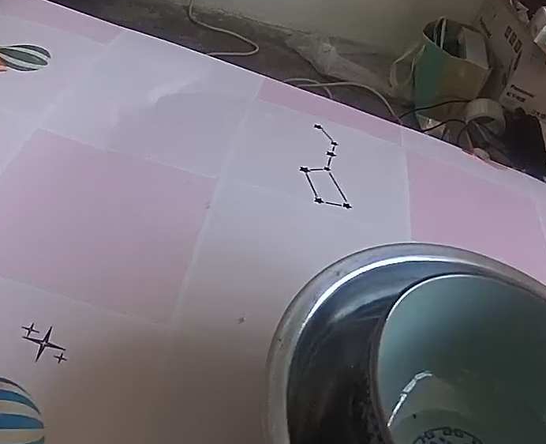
Operator: From where this photo was taken, how far away is the steel bowl at pixel (288, 399) (inches)? Return JSON.
Robot: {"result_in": 5.9}
Operator: the depth at the table at pixel (108, 211) (inches)? Return JSON.
Robot: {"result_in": 10.2}
Operator: Please report the distance between the lens and the pale green ceramic bowl at pixel (518, 369). Give it in inches. Return JSON.
Robot: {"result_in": 7.9}
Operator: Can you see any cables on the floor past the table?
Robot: Yes, there are some.
Operator: Along the viewing direction, how far away is point (334, 291) (inches)? Return JSON.
Robot: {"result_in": 7.2}
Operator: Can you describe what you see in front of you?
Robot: I see a tabletop with a pink and white checked covering, printed with balloon, star and constellation designs. At the lower right, a pale green vessel sits inside a shiny metal one. Beyond the table's edge there is a cluttered floor with cables, a bag and a cardboard box.
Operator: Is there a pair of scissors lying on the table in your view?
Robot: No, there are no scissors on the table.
